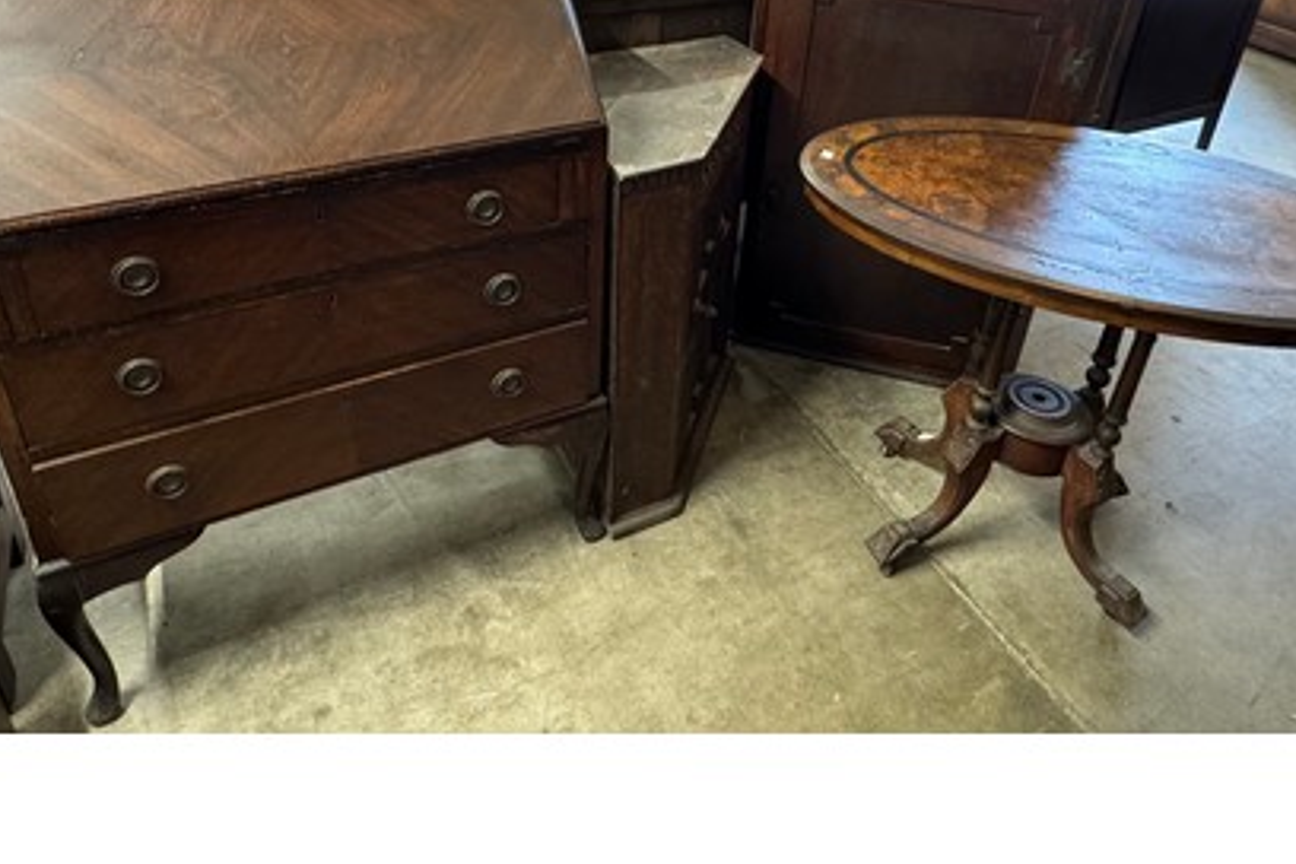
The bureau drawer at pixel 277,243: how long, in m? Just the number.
0.71
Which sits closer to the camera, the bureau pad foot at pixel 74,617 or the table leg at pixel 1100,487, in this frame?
bureau pad foot
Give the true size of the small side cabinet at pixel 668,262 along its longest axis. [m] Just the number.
0.76
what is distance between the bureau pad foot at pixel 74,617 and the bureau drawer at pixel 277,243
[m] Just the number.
0.59
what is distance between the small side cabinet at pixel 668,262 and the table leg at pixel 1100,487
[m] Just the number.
0.75
